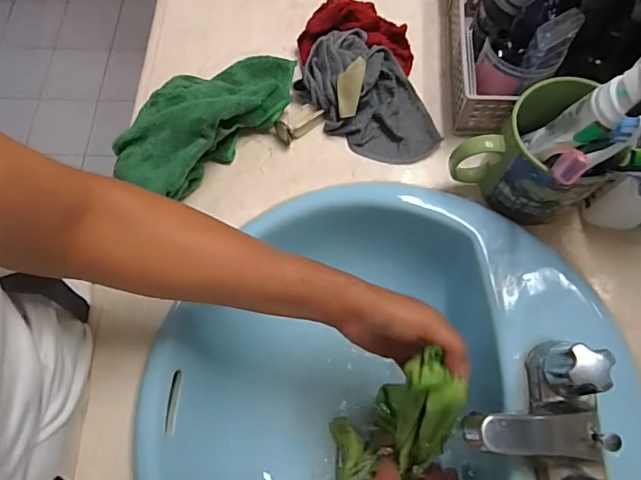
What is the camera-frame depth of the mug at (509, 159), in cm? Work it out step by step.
Edge pixels: (465, 183), (591, 81)
Actual span across the line of sight ≈ 15.6 cm
Span in pixels = √((591 − 465)² + (183 − 81)²) = 162 px
Focal length ≈ 470 px
Depth = focal length × actual span ÷ span in pixels = 470 × 15.6 ÷ 162 = 45.3 cm
